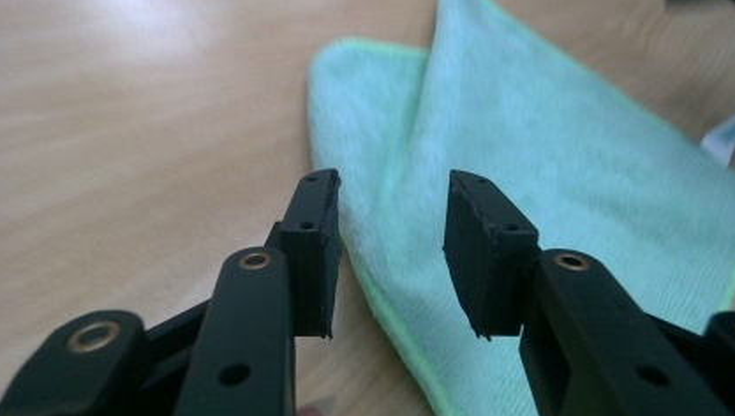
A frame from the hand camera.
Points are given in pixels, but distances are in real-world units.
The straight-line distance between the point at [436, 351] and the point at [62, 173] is 0.16 meters.
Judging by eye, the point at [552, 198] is 0.20 meters from the camera.
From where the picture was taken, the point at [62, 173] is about 0.15 meters away.
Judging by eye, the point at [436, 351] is 0.14 meters from the camera.
